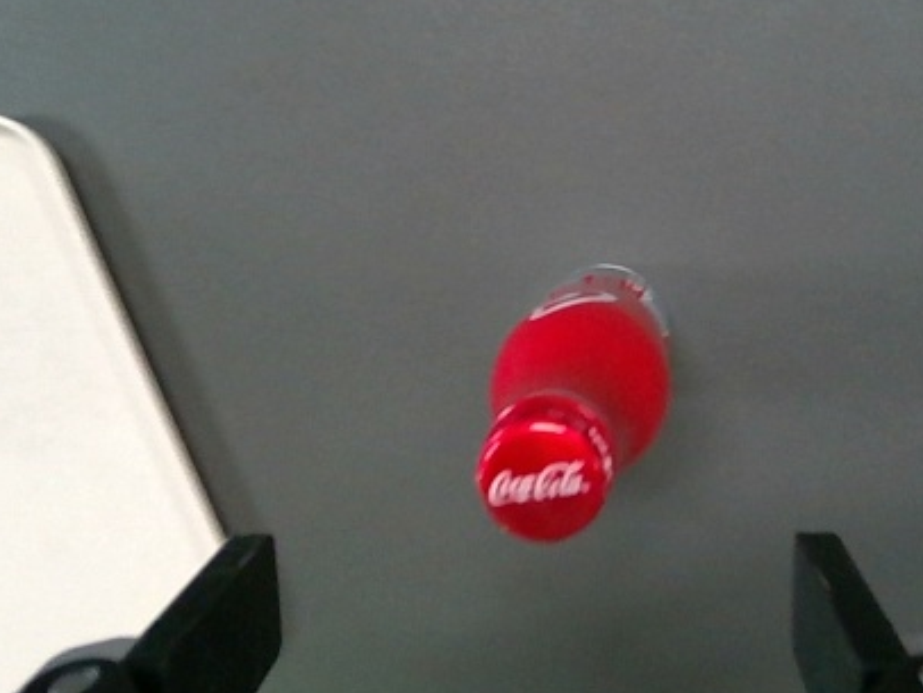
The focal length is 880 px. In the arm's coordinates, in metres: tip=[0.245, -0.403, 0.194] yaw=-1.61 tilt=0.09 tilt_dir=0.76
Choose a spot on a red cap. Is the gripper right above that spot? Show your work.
Red cap: at (549, 464)
Where the gripper would land: (541, 503)
Gap right in the picture: about 0.002 m
Gap up in the picture: about 0.008 m
Picture right, in the arm's axes = (cos(yaw), sin(yaw)) = (cos(-1.61), sin(-1.61)) = (-0.039, -0.999)
Picture up, in the arm's axes = (-sin(yaw), cos(yaw)) = (0.999, -0.039)
Move = gap right * picture right + gap up * picture up = 0.002 * (-0.039, -0.999) + 0.008 * (0.999, -0.039) = (0.008, -0.002) m
Goal = tip + move = (0.245, -0.403) + (0.008, -0.002) = (0.253, -0.405) m
Length of the move = sqrt(0.008^2 + (-0.002)^2) = 0.008 m
Lined up (within 0.02 m)? 0.008 < 0.02, so yes
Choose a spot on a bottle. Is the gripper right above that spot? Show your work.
Bottle: at (583, 371)
Where the gripper would land: (541, 503)
Gap right in the picture: about 0.006 m
Gap up in the picture: about 0.017 m
Picture right, in the arm's axes = (cos(yaw), sin(yaw)) = (cos(-1.61), sin(-1.61)) = (-0.039, -0.999)
Picture up, in the arm's axes = (-sin(yaw), cos(yaw)) = (0.999, -0.039)
Move = gap right * picture right + gap up * picture up = 0.006 * (-0.039, -0.999) + 0.017 * (0.999, -0.039) = (0.017, -0.007) m
Goal = tip + move = (0.245, -0.403) + (0.017, -0.007) = (0.262, -0.410) m
Length of the move = sqrt(0.017^2 + (-0.007)^2) = 0.018 m
Lined up (within 0.02 m)? 0.018 < 0.02, so yes
